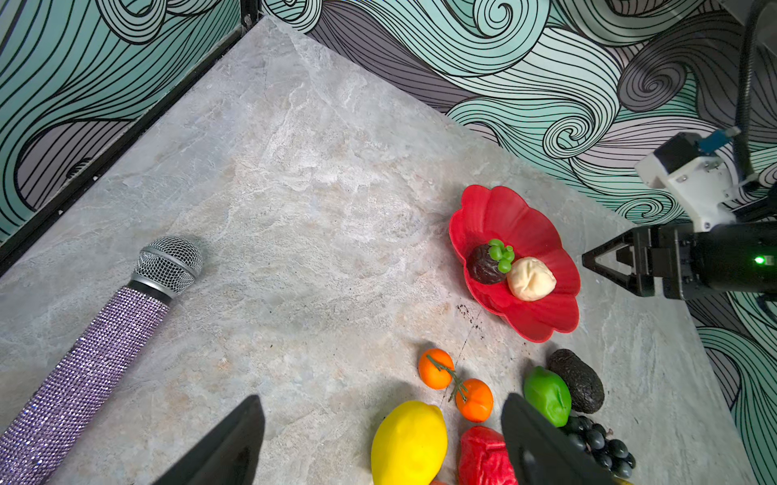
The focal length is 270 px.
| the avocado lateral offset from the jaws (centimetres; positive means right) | +28 |
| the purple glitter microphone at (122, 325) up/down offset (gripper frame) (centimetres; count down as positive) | +6 |
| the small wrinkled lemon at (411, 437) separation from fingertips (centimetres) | 19 |
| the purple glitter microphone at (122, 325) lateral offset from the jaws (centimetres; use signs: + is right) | -21 |
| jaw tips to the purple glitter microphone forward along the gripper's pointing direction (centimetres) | 11 |
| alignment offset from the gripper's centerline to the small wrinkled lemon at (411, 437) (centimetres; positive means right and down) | +3, +17 |
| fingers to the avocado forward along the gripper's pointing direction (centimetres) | 19 |
